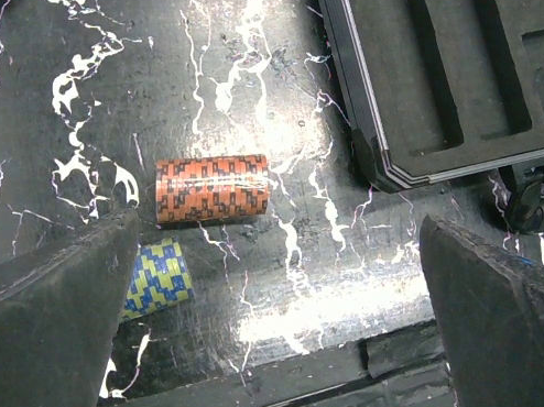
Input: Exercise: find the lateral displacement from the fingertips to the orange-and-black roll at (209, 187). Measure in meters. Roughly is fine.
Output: left by 0.04
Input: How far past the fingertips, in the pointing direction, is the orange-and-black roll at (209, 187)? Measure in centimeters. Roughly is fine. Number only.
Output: 9
